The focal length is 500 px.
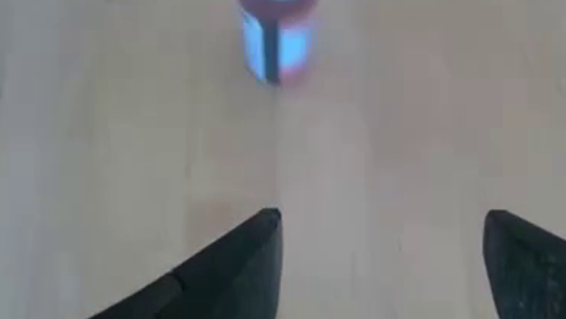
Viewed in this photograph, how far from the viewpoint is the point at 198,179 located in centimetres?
25.3

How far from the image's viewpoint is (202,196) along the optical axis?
0.251 metres

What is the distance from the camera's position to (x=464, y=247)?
248mm

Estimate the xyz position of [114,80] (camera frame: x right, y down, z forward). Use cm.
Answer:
(-8.6, -4.1, 26.4)

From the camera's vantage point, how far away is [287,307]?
239mm

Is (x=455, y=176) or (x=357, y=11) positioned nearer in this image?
(x=455, y=176)

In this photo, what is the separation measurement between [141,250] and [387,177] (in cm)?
12.7

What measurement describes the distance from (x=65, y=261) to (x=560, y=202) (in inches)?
9.95

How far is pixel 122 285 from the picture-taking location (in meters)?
0.240

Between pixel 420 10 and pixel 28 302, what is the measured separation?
9.87 inches

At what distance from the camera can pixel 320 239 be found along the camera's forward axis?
24.7 centimetres

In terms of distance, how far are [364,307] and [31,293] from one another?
0.155 m

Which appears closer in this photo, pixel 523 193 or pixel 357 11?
pixel 523 193

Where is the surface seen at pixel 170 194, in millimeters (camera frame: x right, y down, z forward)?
(-55, 17, 251)

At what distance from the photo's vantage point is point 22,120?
257 millimetres

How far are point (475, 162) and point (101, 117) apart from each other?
19.6 cm

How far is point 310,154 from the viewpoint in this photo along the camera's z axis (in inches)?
10.12

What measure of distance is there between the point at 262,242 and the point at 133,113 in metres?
0.188

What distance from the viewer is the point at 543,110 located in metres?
0.267

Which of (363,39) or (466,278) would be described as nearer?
(466,278)

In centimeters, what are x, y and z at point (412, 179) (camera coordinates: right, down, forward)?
(6.8, 1.0, 25.5)
